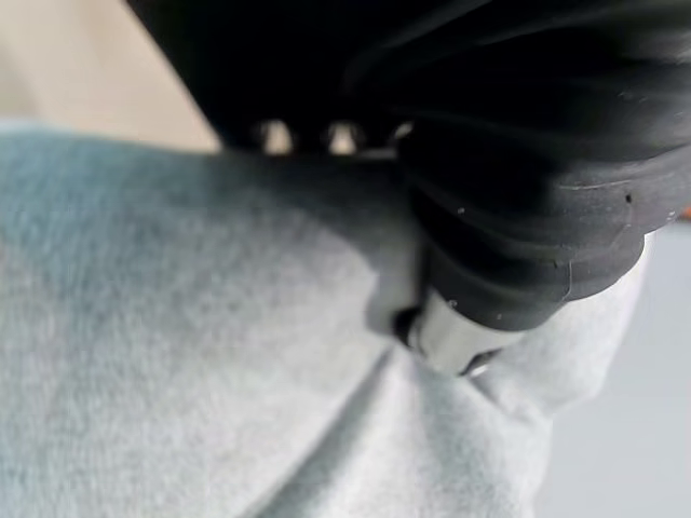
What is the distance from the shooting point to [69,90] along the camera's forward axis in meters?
0.153

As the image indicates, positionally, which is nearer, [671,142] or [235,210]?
[671,142]

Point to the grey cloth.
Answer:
[163, 357]

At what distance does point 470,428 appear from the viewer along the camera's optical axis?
10.4 cm

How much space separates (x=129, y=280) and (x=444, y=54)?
2.95 inches

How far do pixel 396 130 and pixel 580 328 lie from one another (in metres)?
0.074

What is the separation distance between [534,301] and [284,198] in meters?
0.055

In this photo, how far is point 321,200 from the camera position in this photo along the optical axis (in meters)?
0.075

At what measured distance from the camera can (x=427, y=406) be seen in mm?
100

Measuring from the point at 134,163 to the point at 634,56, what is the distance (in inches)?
3.51

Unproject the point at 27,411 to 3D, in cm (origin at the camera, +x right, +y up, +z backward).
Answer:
(-6.8, -2.8, -7.0)

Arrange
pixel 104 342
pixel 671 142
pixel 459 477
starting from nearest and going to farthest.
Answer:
pixel 671 142, pixel 104 342, pixel 459 477

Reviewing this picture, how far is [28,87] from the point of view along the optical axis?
0.141 meters

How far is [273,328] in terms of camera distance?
74 mm

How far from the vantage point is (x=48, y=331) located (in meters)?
0.072

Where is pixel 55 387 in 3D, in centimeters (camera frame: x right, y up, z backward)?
(-6.3, -2.3, -7.1)

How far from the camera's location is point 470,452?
103mm

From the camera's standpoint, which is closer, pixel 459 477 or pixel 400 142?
pixel 400 142
